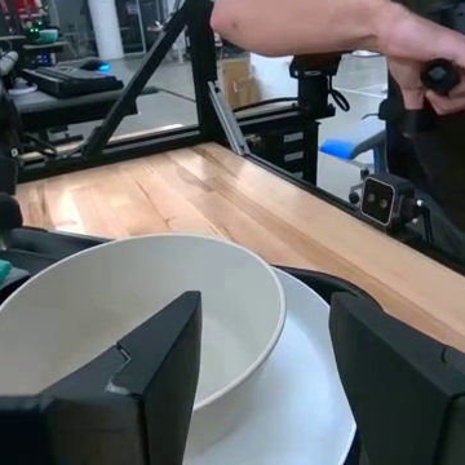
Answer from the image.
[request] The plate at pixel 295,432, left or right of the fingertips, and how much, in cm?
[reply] Right by 2.8 cm
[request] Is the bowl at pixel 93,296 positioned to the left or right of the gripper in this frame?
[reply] Left
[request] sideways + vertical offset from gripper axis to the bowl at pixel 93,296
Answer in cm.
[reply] Left by 11.3 cm and down by 9.5 cm
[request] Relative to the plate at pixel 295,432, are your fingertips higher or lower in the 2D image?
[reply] Higher
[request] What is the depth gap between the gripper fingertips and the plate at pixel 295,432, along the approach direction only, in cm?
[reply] 9.3 cm
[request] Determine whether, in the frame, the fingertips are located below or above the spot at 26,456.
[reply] Above
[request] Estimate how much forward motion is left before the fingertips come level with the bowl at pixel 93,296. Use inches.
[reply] 7.3 in
